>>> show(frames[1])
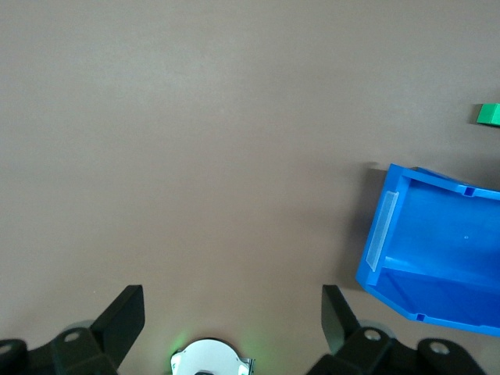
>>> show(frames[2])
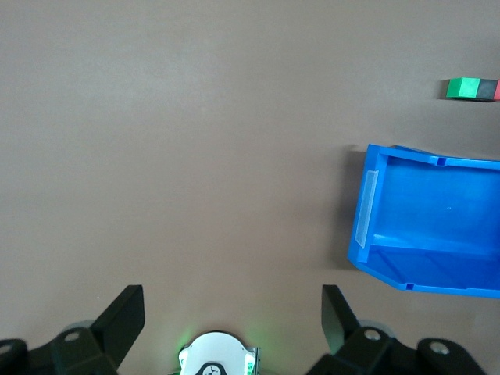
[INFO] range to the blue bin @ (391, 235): 66.0 cm
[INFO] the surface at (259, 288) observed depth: 70.5 cm
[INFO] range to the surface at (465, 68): 57.7 cm
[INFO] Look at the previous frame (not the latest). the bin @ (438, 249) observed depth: 62.4 cm
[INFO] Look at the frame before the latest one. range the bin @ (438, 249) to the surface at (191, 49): 63.4 cm
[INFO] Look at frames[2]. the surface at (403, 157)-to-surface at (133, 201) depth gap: 15.2 cm
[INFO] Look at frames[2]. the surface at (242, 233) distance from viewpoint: 67.3 cm
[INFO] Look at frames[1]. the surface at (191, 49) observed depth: 56.3 cm
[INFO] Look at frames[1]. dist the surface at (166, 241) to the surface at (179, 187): 12.7 cm
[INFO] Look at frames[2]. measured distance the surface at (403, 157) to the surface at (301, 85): 23.4 cm
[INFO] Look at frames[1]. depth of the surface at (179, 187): 62.9 cm
